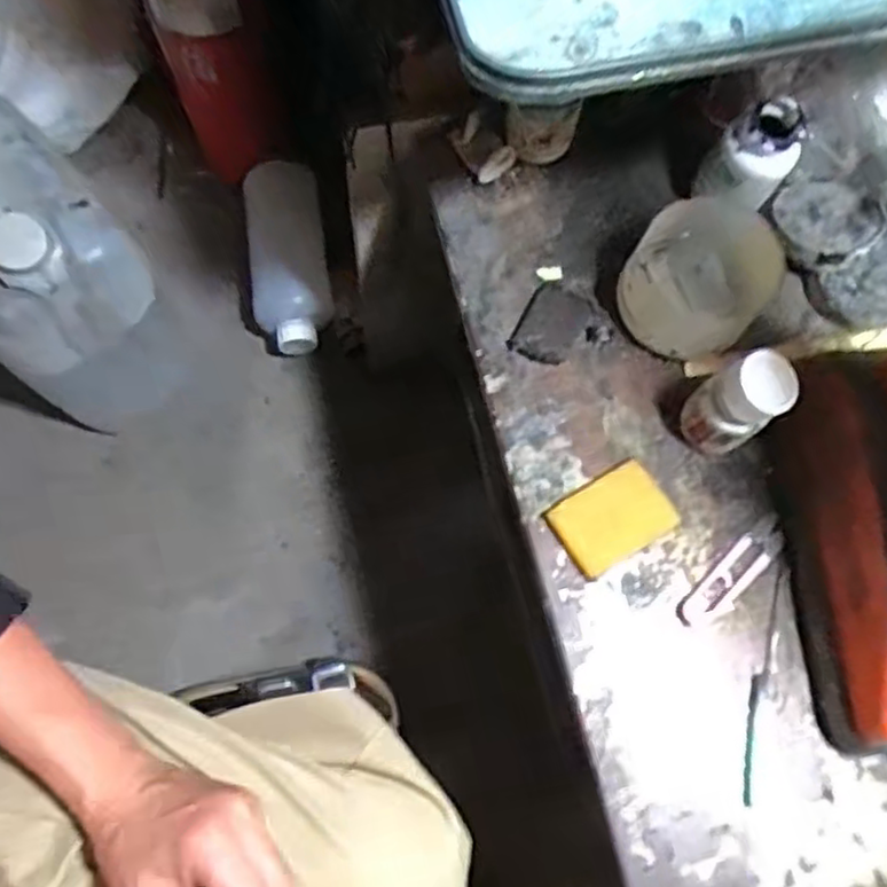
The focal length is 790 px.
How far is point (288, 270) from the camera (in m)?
0.86
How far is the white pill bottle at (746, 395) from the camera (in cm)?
48.3
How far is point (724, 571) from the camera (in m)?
0.49
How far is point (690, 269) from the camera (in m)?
0.49
